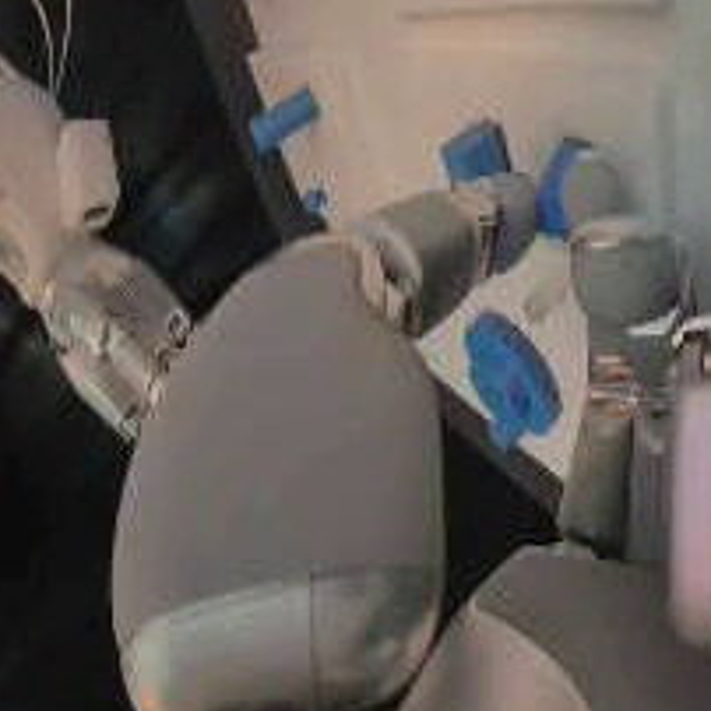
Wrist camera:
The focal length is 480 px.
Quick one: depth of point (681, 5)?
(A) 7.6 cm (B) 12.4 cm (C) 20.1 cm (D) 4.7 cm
A
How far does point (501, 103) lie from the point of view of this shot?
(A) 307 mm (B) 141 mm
B
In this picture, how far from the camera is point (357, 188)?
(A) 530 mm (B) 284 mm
B
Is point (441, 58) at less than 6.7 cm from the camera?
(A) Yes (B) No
B
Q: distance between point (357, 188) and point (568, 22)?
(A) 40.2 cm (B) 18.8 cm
B
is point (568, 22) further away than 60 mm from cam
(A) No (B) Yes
B
